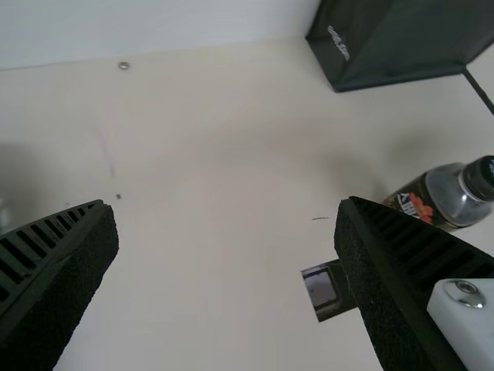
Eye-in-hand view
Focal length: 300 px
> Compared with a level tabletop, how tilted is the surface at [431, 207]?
89 degrees
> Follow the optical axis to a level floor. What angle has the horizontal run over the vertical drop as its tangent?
25 degrees
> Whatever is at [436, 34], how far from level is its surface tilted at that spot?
89 degrees
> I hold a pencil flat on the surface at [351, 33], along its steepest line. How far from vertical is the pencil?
1 degree
